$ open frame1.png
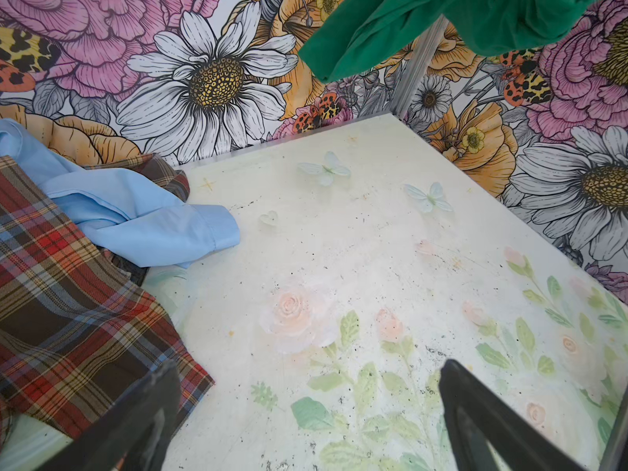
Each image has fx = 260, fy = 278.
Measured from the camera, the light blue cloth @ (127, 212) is 13.3 inches away.
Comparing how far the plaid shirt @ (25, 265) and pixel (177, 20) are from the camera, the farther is pixel (177, 20).
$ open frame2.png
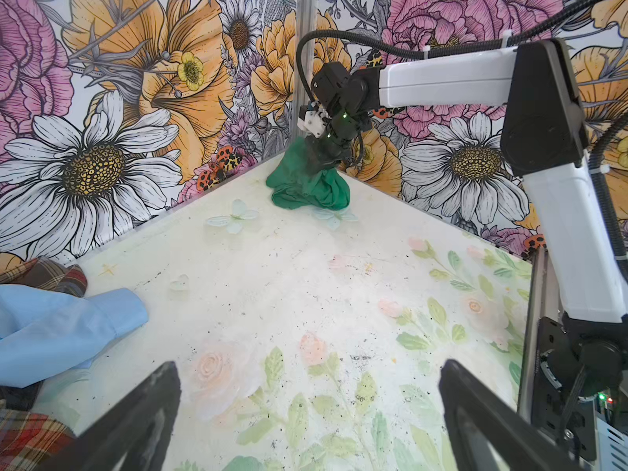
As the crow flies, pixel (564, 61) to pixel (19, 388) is 28.2 inches.
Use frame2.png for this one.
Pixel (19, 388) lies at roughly 12.4 inches from the camera.
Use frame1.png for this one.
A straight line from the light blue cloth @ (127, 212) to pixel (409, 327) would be 16.7 inches long.
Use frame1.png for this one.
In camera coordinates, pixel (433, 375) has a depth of 14.9 inches.
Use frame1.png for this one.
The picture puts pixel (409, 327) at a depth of 16.2 inches.
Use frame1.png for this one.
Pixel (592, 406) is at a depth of 15.7 inches.
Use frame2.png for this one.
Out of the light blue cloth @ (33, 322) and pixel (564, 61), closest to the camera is pixel (564, 61).
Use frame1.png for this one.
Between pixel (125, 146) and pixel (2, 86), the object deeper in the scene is pixel (125, 146).
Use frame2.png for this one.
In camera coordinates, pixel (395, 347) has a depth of 17.1 inches.
